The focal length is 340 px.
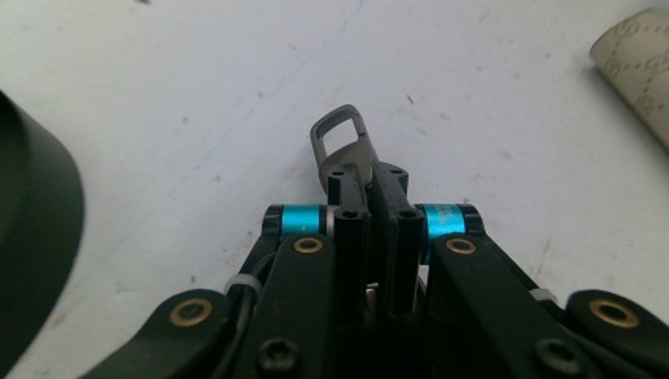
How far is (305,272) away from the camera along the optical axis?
0.066 meters

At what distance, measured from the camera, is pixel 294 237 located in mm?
78

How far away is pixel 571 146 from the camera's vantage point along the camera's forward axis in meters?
0.154

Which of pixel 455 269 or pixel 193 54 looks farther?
pixel 193 54

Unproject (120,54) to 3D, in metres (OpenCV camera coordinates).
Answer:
(-0.113, -0.071, 0.179)

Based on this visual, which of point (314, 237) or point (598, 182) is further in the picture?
point (598, 182)

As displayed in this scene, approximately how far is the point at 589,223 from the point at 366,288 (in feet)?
0.343

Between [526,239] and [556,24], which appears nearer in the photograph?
[526,239]

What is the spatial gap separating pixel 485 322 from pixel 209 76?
0.166 m

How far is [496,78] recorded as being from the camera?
0.576 feet

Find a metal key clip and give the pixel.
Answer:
(343, 142)

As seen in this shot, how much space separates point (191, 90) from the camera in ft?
0.546

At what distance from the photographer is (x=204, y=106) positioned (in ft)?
0.530

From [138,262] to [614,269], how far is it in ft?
0.571

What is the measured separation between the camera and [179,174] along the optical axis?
0.466 ft

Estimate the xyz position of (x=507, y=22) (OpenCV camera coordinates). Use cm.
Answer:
(10.2, -9.8, 20.0)

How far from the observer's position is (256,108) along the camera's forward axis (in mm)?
161

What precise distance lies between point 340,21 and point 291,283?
0.579ft
